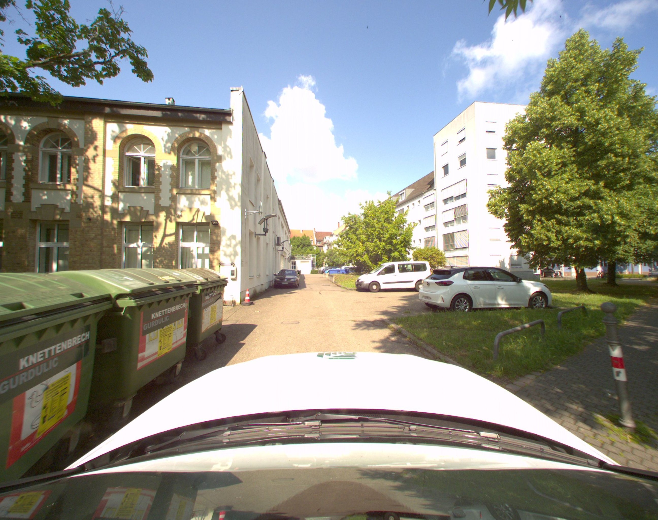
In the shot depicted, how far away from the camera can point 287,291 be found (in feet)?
53.3

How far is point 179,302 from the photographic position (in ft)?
10.1

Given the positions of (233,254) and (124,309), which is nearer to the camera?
(124,309)

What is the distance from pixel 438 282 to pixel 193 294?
22.3ft

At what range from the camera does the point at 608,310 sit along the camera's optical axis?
7201 mm

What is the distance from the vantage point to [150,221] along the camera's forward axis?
10.2 meters

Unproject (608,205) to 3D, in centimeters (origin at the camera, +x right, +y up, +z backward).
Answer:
(1183, 227, -1059)

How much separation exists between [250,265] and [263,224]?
4919 millimetres

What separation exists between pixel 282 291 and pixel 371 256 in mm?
11933

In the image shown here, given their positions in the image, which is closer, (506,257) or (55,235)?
(55,235)

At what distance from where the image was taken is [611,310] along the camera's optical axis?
7238 mm

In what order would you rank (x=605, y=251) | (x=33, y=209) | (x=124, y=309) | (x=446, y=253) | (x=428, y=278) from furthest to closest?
(x=446, y=253) → (x=605, y=251) → (x=33, y=209) → (x=428, y=278) → (x=124, y=309)

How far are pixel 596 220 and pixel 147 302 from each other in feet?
51.5

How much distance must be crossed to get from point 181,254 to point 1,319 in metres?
10.2

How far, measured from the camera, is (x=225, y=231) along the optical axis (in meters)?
10.6

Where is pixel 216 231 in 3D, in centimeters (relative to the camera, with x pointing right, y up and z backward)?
(-501, 115, -1053)

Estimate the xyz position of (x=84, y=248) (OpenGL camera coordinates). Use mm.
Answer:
(-10709, 407, -10574)

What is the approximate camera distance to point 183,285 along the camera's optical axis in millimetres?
3099

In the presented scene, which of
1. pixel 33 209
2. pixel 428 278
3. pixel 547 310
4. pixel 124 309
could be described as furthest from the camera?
pixel 33 209

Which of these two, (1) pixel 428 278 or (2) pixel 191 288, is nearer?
(2) pixel 191 288

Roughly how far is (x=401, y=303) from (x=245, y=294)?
6.44 meters

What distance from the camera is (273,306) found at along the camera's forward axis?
9307 millimetres

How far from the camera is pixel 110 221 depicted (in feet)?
32.6
